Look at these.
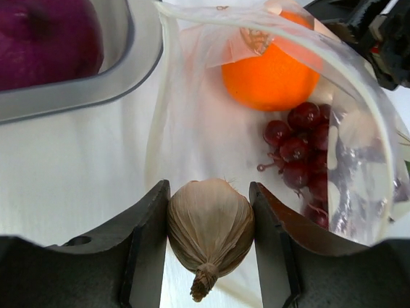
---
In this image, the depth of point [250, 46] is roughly 8 inches.
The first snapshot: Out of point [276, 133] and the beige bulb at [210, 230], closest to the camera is the beige bulb at [210, 230].
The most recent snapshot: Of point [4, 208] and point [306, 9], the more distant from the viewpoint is point [306, 9].
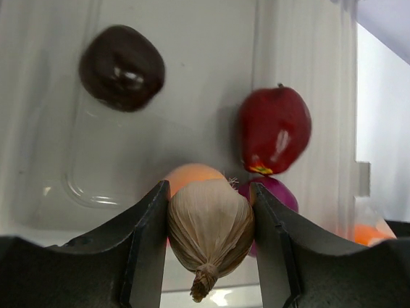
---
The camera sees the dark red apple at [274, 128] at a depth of 10 inches.
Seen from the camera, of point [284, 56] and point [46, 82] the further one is point [284, 56].
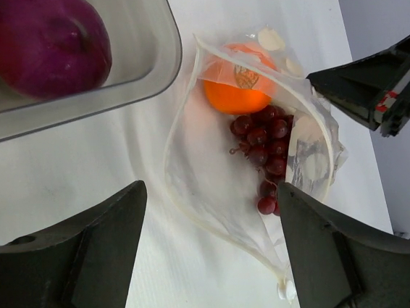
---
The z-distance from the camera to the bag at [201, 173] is 12 inches.
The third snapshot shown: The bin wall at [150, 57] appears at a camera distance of 8 inches.
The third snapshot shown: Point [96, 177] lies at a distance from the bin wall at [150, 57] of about 4 inches.
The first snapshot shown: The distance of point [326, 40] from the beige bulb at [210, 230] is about 6 inches.
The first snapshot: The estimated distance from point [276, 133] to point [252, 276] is 5 inches.
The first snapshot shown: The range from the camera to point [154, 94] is 9 inches.
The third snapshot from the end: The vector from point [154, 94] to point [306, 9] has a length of 6 inches.
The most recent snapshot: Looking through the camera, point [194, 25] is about 13 inches away.
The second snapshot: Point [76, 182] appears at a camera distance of 9 inches.
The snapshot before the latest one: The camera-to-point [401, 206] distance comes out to 18 inches.
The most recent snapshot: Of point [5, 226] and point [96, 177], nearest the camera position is point [5, 226].
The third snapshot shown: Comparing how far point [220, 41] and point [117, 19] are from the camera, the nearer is point [117, 19].
